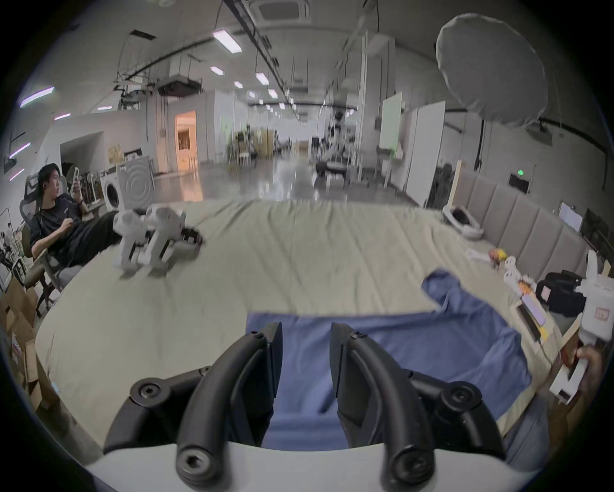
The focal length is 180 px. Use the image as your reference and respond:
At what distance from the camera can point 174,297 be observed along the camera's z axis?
35.9 centimetres

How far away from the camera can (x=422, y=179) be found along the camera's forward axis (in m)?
2.499

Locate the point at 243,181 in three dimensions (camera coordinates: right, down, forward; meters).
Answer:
(-1.410, -1.449, 3.704)

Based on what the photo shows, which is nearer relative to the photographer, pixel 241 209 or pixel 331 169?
pixel 241 209

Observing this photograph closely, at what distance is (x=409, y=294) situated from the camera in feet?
1.366

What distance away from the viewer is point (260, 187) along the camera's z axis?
10.965ft

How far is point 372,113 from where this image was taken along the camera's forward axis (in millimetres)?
4344

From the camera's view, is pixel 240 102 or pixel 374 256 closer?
pixel 374 256

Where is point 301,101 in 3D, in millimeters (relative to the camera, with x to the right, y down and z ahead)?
(-208, -5500, 5429)

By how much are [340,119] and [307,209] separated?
362.9 cm

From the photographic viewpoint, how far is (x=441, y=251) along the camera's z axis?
60.4 cm

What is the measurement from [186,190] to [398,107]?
4.826 meters

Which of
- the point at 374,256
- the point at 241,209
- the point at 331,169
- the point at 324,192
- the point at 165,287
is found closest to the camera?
the point at 165,287

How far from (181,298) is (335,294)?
0.372 metres

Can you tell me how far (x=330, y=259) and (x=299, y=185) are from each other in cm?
319.0

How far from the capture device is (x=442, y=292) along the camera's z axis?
0.402 m

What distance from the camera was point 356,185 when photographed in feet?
11.736

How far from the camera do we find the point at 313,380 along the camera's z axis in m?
0.245

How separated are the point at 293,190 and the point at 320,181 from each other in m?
0.841

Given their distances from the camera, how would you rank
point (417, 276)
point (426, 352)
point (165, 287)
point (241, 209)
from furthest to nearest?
point (241, 209)
point (417, 276)
point (165, 287)
point (426, 352)

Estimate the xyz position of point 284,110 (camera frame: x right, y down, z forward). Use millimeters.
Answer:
(-820, -4999, 5398)

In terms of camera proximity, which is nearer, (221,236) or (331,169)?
(221,236)

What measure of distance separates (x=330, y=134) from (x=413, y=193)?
2175 mm
